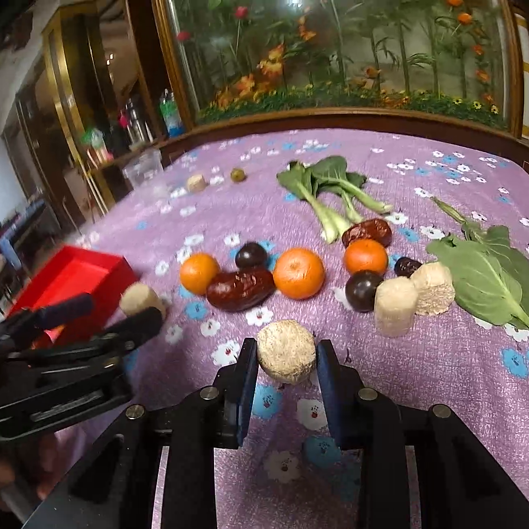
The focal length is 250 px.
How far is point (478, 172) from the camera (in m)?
0.312
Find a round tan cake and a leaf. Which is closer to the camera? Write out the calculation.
Round tan cake: pixel (286, 350), depth ≈ 11.5 cm
Leaf: pixel (488, 277), depth ≈ 15.0 cm
Depths: 11.5 < 15.0
Answer: round tan cake
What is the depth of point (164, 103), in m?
1.054
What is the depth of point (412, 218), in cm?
23.9
